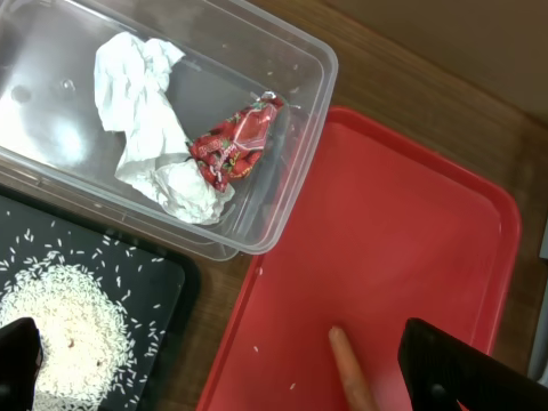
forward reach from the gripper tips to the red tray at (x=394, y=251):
28cm.
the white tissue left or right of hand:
Left.
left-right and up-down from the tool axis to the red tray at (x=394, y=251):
Right: 19cm; down: 16cm.
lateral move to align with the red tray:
Right: 19cm.
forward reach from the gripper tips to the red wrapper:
27cm.
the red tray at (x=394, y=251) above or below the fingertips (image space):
Above.
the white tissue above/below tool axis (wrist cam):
Up: 4cm.
